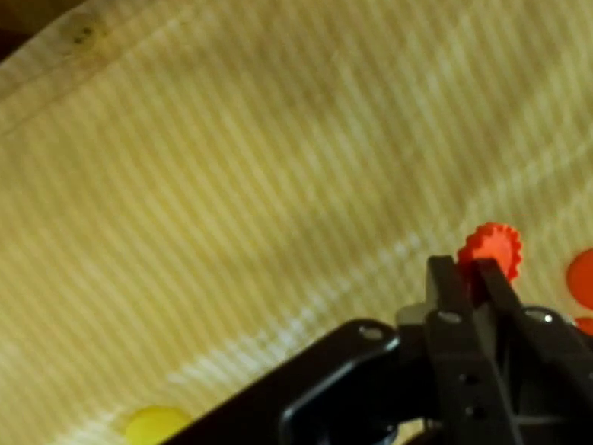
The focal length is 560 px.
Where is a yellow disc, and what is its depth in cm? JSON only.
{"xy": [158, 422], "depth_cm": 28.2}
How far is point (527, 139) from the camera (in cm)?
25.4
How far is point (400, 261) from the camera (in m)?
0.270
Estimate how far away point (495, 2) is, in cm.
23.8
